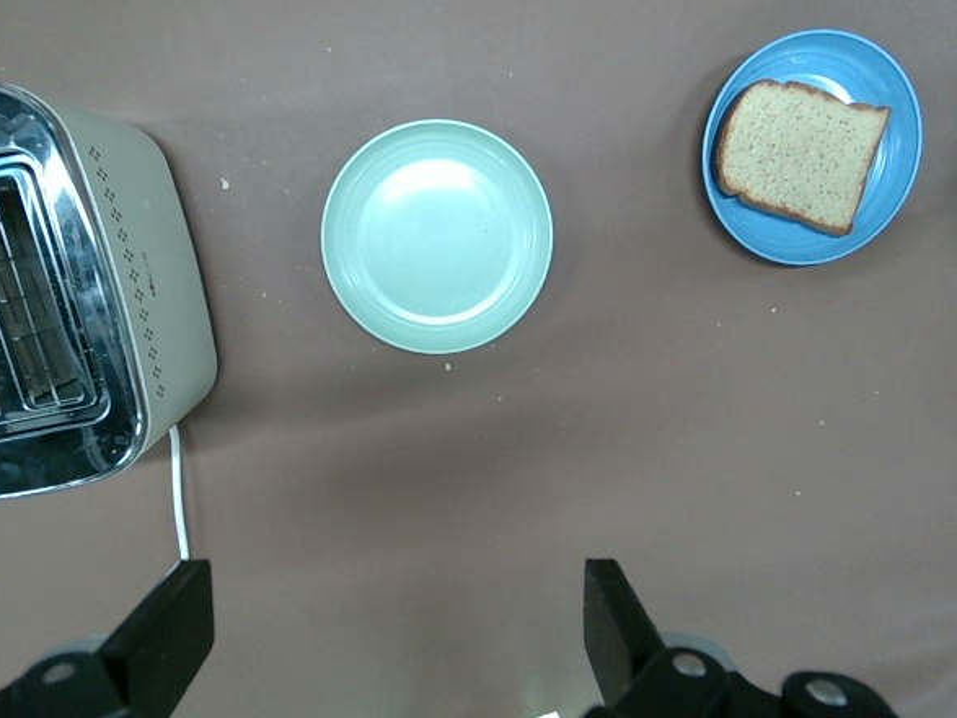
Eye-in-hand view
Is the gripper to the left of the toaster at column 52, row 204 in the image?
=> no
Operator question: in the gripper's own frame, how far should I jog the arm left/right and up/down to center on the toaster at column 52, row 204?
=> 21.8 centimeters left, 11.9 centimeters up
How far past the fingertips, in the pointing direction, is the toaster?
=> ~21.4 centimeters
